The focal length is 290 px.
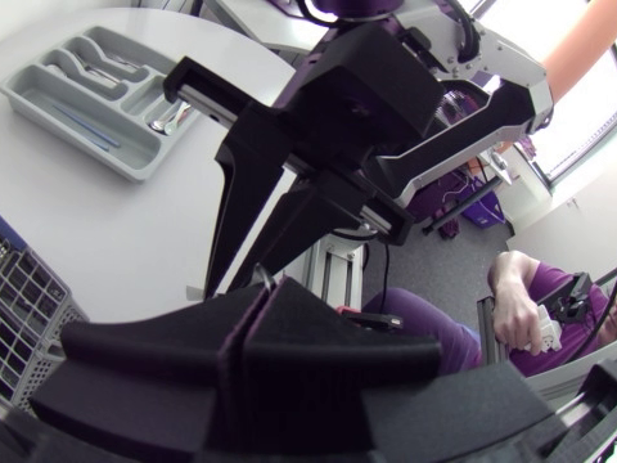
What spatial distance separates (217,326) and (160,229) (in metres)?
0.354

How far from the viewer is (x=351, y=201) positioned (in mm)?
145

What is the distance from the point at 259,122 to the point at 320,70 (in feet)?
0.122

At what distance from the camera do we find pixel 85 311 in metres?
0.260

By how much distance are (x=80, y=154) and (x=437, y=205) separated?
183.8 cm

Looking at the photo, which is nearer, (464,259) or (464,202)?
(464,202)

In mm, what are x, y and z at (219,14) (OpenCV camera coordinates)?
(-348, -871, 897)

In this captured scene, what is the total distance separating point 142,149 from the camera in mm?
392

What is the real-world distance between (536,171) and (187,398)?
3.636 m

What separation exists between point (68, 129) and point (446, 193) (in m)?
1.779

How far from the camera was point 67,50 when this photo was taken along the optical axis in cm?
32.2

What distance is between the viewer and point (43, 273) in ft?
0.543

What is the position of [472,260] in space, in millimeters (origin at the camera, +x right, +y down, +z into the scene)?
(1405, 268, 2213)

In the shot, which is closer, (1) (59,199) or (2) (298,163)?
(2) (298,163)

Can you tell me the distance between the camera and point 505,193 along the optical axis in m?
2.809

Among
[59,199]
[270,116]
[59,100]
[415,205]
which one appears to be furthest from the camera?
[415,205]

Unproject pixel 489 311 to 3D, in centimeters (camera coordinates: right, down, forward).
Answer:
(40.8, 18.7, 54.9)

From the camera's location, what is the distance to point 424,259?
185.1 centimetres

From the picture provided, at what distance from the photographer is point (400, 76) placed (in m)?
0.093

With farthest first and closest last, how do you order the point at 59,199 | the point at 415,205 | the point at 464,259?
1. the point at 464,259
2. the point at 415,205
3. the point at 59,199

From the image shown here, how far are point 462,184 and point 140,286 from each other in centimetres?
170.5

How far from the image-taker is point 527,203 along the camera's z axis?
110.80 inches

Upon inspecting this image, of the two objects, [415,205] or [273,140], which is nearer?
[273,140]
